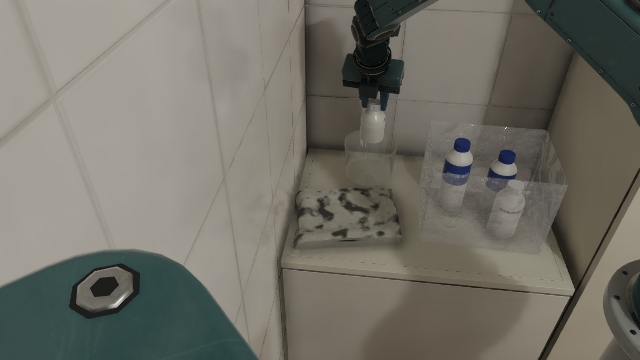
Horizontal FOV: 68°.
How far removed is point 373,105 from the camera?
981 millimetres

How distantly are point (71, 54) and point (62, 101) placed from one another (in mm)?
25

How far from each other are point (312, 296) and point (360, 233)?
15.9 cm

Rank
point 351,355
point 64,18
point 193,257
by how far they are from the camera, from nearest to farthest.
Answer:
point 64,18 → point 193,257 → point 351,355

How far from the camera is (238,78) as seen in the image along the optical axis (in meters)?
0.537

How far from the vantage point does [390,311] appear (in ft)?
3.076

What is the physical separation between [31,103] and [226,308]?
1.308 feet

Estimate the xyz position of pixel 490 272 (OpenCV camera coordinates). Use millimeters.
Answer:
(313, 170, 869)

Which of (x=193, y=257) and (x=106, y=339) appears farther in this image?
(x=193, y=257)

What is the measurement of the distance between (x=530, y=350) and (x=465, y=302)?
201 mm

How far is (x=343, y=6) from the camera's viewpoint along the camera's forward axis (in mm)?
967

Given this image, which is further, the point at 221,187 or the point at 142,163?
the point at 221,187

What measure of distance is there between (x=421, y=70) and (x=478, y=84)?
0.129 m

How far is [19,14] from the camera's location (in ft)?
0.663

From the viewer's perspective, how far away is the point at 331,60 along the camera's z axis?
3.414 ft

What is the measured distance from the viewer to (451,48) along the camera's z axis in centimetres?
99.2

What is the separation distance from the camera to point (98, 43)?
0.260 metres

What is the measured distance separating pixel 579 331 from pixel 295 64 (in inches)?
29.78

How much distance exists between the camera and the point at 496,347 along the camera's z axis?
3.173 feet

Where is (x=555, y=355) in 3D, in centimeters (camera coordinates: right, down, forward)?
(48.4, 36.0, 97.3)

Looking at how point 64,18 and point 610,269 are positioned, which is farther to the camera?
point 610,269

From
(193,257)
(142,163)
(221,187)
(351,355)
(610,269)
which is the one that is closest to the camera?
(142,163)

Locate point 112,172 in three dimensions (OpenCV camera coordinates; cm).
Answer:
(-12.5, -0.5, 28.5)
